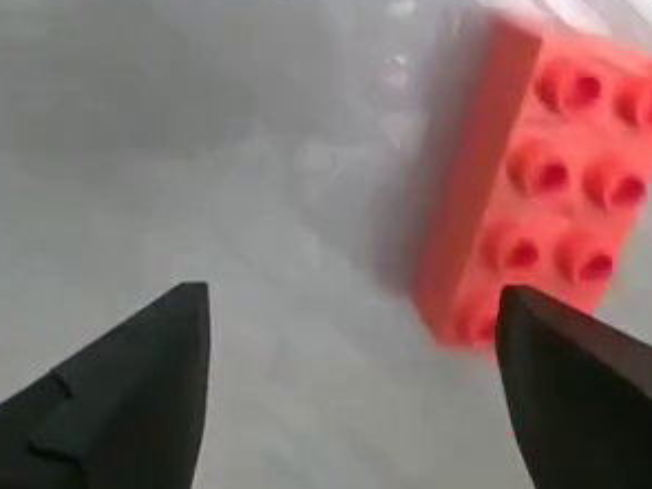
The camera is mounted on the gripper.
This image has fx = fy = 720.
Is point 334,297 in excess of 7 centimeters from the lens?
yes
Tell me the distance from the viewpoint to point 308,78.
~13.9 centimeters
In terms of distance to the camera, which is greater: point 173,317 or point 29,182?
point 29,182
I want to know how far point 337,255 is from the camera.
~15.7 centimeters
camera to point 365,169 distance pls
~14.9 centimeters
